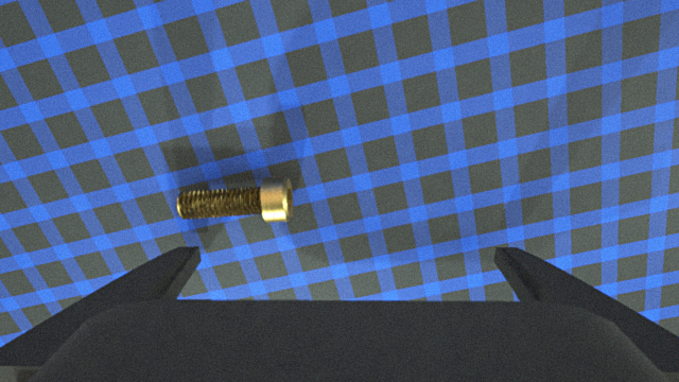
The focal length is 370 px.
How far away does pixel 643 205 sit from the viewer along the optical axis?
0.107m

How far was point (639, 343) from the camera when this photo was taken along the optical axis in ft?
0.215

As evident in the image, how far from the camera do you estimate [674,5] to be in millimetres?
88

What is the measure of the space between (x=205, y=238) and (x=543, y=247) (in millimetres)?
103

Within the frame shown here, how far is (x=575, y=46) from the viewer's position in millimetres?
91

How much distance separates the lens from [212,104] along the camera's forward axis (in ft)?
0.320

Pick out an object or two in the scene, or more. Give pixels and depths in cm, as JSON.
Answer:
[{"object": "bolt", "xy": [241, 202], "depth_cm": 9.8}]

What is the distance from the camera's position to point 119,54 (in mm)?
93

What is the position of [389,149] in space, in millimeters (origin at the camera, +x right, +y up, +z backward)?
(14, 12, -101)

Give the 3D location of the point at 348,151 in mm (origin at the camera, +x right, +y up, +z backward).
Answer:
(2, 11, -102)

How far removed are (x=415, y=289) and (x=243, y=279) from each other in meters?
0.055

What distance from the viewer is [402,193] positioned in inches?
4.18

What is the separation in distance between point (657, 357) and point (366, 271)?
0.070 metres

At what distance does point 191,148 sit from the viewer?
10.2 centimetres
